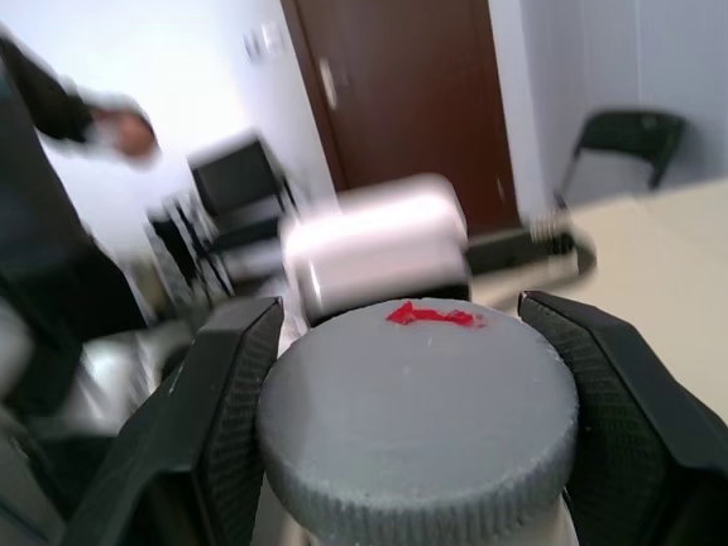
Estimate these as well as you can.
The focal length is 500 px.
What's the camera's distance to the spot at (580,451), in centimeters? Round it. 8
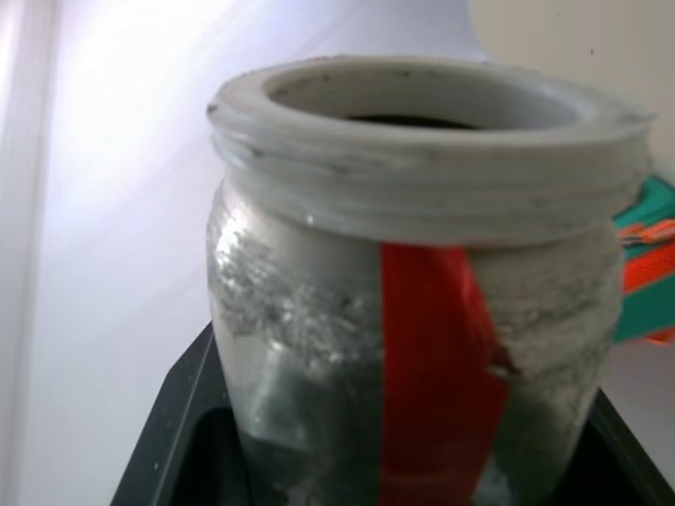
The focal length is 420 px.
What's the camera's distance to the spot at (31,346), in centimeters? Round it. 86
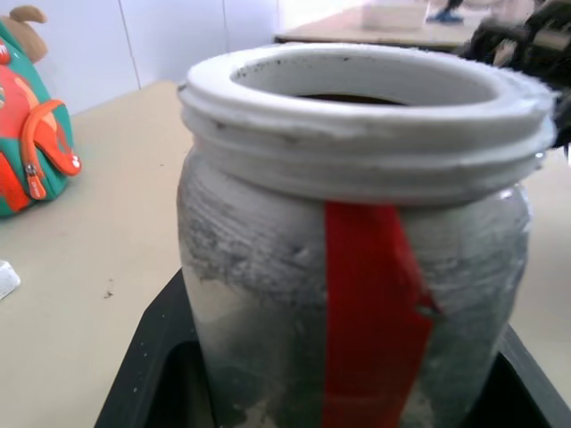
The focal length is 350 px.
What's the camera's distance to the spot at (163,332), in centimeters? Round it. 6
